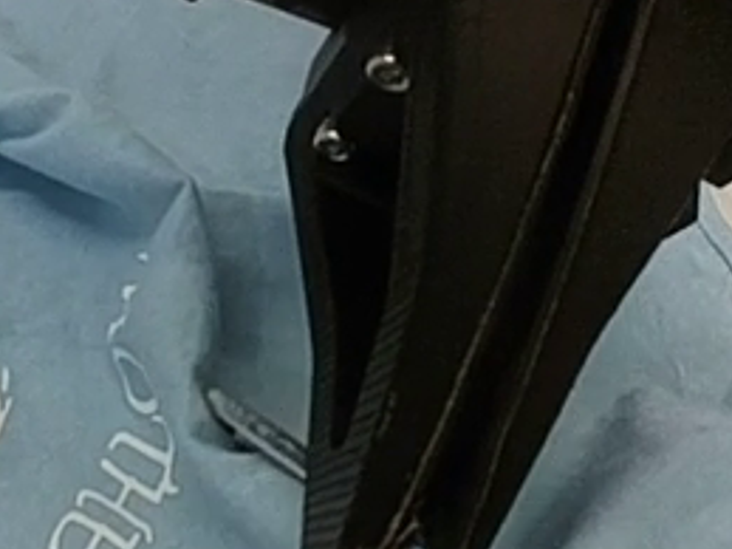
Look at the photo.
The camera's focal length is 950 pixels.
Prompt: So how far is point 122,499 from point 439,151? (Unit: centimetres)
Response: It's about 10.6 centimetres.

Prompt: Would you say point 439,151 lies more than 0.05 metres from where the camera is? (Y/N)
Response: Y

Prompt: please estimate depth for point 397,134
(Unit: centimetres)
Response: About 13.1 centimetres.

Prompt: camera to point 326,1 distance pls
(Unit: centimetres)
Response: Somewhere near 13.8 centimetres.

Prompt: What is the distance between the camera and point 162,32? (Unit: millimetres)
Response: It's roughly 253 millimetres from the lens.

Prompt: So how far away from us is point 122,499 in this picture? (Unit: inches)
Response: 6.9 inches or so.

